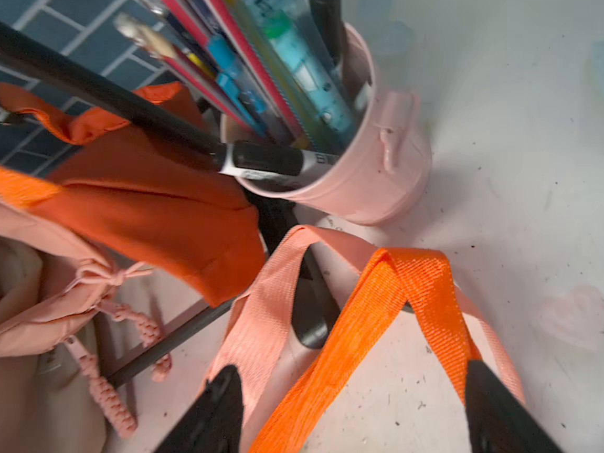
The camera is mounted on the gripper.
To nest the pink strap at (x=266, y=313) onto the orange strap at (x=359, y=328), which horizontal direction must the pink strap at (x=266, y=313) move as the camera sees it: right or left? Answer: right
A box must be placed so both the orange strap at (x=359, y=328) and the pink strap at (x=266, y=313) are to its right in the image. Which one should it sit just beside, the orange strap at (x=359, y=328) or the pink strap at (x=266, y=313)? Answer: the pink strap
